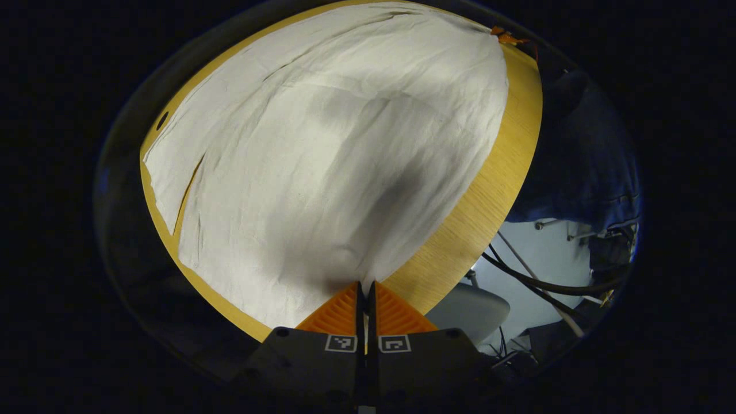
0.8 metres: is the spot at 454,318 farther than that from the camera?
no
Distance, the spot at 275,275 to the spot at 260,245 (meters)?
0.034 metres
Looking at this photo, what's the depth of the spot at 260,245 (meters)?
0.142 metres
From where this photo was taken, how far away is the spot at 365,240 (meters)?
0.135 metres
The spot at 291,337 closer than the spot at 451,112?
yes
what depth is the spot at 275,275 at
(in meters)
0.144 metres
